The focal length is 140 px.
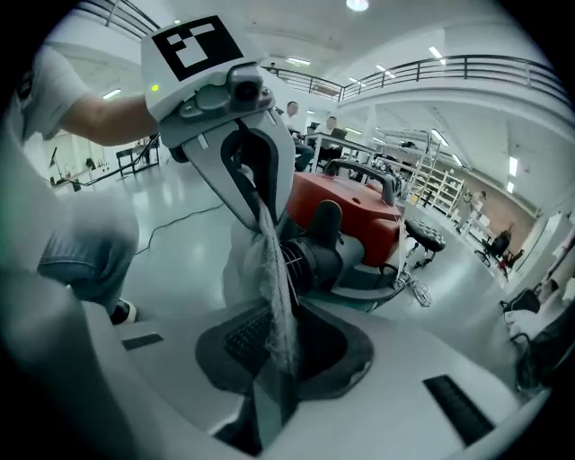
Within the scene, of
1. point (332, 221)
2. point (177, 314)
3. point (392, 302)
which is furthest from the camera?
point (392, 302)

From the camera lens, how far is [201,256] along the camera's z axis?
1.924 feet

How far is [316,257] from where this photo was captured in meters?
0.128

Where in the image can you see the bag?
(274,288)

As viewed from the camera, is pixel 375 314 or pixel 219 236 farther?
pixel 219 236

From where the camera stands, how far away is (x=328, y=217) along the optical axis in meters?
0.129

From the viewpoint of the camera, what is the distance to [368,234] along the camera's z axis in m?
0.151

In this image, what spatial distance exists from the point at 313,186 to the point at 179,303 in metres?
0.582

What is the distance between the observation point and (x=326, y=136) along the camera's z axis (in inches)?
72.60

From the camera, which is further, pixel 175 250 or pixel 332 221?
pixel 175 250

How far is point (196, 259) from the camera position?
0.566 m

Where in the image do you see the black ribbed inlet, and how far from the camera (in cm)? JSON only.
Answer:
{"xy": [319, 256], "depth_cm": 12.8}

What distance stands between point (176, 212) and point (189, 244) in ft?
1.392

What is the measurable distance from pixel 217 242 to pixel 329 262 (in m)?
0.703

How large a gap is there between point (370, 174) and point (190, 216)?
1.028 meters

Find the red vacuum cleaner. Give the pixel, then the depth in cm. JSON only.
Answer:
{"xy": [359, 211], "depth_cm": 14.5}

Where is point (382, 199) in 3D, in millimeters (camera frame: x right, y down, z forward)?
(144, -46, 182)

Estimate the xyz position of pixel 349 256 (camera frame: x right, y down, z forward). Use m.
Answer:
(0.067, 0.029, 0.141)

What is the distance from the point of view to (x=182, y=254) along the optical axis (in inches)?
22.26

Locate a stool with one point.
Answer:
[422, 238]

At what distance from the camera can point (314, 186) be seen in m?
0.173
